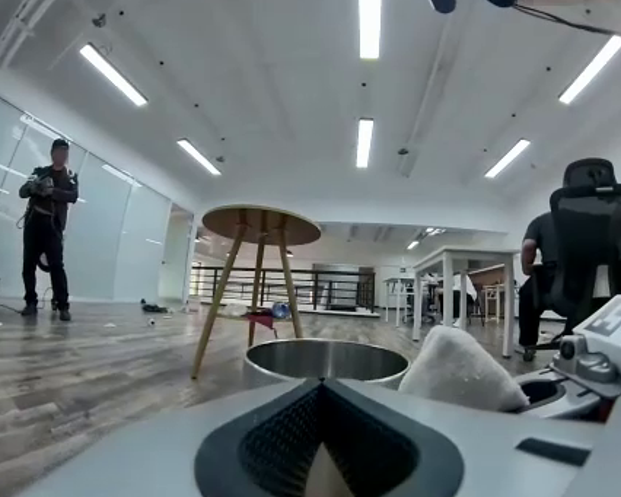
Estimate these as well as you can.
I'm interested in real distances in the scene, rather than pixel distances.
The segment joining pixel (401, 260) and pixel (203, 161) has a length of 505 centimeters.
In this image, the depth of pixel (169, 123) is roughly 369 centimeters.
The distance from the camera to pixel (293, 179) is 539 centimeters.
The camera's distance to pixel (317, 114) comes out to 382 centimeters.
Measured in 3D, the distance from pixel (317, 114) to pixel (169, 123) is 283 centimeters.
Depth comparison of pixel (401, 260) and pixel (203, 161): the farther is pixel (401, 260).
